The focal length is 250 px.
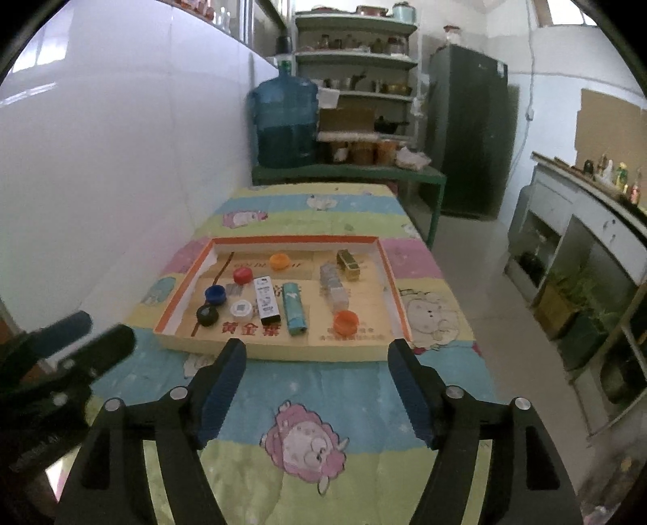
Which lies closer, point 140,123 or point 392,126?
point 140,123

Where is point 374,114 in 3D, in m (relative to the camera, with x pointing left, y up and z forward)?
(-0.243, 0.716, 0.913)

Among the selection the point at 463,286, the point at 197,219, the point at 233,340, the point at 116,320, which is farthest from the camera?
the point at 463,286

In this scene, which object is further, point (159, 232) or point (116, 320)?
point (159, 232)

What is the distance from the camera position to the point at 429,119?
169.4 cm

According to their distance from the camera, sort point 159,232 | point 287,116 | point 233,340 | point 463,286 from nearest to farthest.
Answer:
point 233,340, point 159,232, point 287,116, point 463,286

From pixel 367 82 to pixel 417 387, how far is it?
93.35 inches

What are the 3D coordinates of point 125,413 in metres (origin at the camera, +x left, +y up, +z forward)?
(0.069, -0.049, 0.058)

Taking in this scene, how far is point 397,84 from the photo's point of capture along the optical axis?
145.0 cm

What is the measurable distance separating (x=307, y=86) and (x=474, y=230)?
1.615 m

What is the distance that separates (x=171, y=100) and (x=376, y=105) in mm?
1988

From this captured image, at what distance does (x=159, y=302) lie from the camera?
33.5 cm

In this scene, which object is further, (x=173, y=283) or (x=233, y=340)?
(x=173, y=283)

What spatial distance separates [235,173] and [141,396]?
2.433 feet

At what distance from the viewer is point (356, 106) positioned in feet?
5.845

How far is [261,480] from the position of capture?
0.518ft

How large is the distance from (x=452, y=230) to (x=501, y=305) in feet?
2.686

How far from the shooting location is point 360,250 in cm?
42.8

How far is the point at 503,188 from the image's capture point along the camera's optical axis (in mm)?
1710

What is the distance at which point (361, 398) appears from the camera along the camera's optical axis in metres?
0.227

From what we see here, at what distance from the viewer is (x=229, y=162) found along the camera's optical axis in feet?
2.293

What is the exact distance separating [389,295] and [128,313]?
0.405 m

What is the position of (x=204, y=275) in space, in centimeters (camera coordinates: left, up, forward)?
(18.9, 0.2, 37.8)
